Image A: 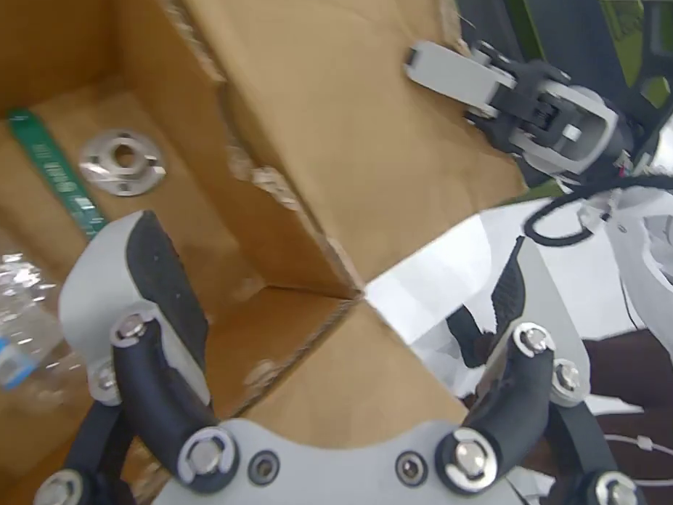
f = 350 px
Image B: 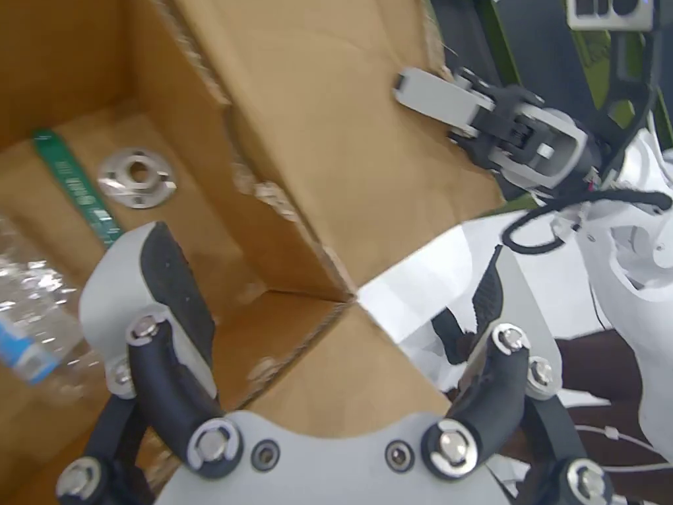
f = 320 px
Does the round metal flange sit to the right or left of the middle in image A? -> Left
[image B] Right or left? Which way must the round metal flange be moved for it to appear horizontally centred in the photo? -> Right
